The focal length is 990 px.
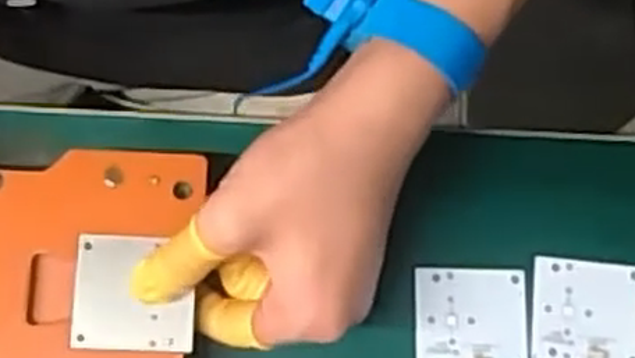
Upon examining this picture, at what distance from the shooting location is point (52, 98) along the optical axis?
57.7cm

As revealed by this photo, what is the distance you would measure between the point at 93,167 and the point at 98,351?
7.4 centimetres

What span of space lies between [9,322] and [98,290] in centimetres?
3.7

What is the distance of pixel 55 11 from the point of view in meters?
0.50

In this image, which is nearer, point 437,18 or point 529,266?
point 437,18

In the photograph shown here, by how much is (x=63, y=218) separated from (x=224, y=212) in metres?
0.08

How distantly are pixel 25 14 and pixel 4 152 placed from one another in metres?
0.10

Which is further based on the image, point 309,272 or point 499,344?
point 499,344

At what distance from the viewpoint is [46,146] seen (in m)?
0.44

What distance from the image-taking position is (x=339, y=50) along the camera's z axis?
15.53 inches

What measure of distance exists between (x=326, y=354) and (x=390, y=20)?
0.14 metres

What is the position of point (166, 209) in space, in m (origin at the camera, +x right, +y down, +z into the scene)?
(-0.061, 0.012, 0.396)

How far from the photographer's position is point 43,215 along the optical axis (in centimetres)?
39.3

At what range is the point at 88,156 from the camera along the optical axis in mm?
400

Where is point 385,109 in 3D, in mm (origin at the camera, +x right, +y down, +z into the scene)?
(24, -25, 352)

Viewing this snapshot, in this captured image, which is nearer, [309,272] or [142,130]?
[309,272]

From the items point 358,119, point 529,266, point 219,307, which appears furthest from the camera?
point 529,266

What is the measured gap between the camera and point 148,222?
0.39 metres

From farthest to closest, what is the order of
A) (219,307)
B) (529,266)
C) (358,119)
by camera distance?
(529,266) → (219,307) → (358,119)

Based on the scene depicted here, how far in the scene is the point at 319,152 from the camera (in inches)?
13.81

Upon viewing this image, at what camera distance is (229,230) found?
0.35 metres

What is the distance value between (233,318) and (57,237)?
3.04 inches

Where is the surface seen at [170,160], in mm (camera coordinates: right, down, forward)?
(-59, -7, 399)
